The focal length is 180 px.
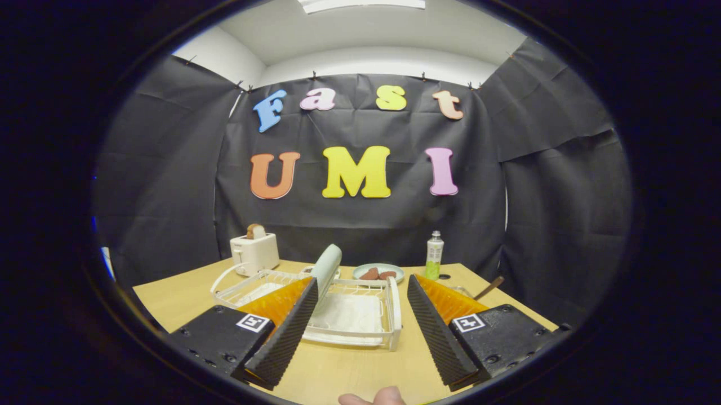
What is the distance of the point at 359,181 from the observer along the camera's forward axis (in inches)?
36.81

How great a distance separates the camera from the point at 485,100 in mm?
887

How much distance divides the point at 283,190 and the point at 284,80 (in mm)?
1014

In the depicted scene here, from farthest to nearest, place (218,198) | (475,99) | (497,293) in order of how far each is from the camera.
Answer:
(475,99), (218,198), (497,293)

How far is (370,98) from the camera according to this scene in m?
0.957

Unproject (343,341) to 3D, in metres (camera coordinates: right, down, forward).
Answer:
(-0.045, 0.308, 0.260)

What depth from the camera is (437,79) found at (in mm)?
983

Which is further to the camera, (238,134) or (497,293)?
(238,134)

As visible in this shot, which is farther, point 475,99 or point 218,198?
point 475,99

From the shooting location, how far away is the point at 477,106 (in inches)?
36.75

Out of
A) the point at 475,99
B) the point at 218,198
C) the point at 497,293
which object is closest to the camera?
the point at 497,293

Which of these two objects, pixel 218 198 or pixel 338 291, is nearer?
pixel 338 291

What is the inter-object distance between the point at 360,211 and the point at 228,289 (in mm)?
727

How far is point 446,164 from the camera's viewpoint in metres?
0.935

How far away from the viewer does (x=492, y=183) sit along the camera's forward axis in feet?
2.948

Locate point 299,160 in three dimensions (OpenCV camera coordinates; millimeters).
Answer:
(-363, -290, 920)

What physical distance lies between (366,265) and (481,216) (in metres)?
0.727

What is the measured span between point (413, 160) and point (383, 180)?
0.216m

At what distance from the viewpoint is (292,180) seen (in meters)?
0.913

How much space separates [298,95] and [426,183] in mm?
1050

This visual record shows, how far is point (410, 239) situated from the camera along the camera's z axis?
3.029 ft

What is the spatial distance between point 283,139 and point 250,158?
0.241 metres

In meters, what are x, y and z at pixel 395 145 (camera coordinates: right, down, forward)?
(0.168, -0.395, 0.956)
